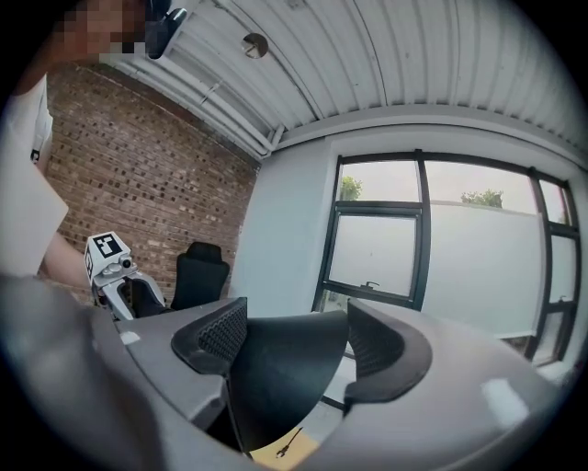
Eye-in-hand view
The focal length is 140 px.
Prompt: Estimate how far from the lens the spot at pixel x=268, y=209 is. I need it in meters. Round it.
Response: 1.67

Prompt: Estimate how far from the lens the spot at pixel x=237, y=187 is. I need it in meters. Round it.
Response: 1.74

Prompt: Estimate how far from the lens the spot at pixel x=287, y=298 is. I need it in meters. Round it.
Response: 1.24

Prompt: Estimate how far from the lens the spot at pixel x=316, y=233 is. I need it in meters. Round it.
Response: 1.25

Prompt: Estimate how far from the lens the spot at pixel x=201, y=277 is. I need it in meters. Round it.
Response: 1.13

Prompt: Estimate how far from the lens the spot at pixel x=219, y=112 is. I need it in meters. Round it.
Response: 1.06

